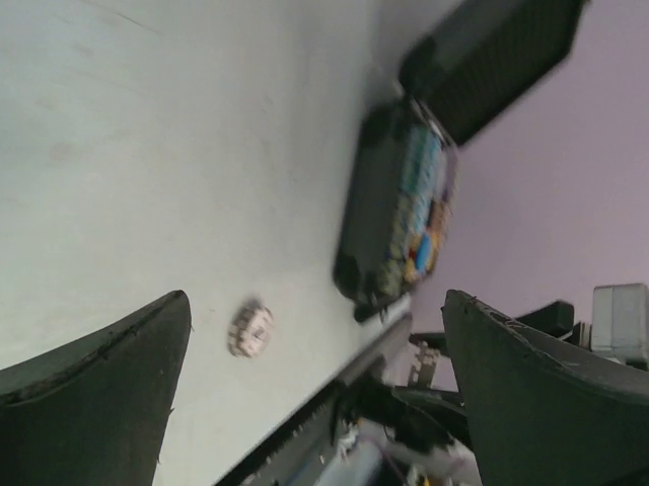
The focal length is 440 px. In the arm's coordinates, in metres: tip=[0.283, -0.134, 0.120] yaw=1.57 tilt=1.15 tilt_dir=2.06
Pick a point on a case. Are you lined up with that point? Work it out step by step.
Case: pixel (501, 41)
Going straight down, the gripper lands at: (90, 236)
Error right in the image ≈ 0.404 m
Error up in the image ≈ 0.080 m
Image right, in the arm's axes = (cos(yaw), sin(yaw)) = (cos(1.57), sin(1.57)) = (0.001, 1.000)
Image up, in the arm's axes = (-sin(yaw), cos(yaw)) = (-1.000, 0.001)
Move = error right · image right + error up · image up = 0.404 · (0.001, 1.000) + 0.080 · (-1.000, 0.001) = (-0.080, 0.404) m
New position = tip + move = (0.283, -0.134) + (-0.080, 0.404) = (0.203, 0.270) m
Distance to move = √((-0.080)² + 0.404²) = 0.412 m
Lined up (within 0.02 m)? 0.412 ≥ 0.02, so no
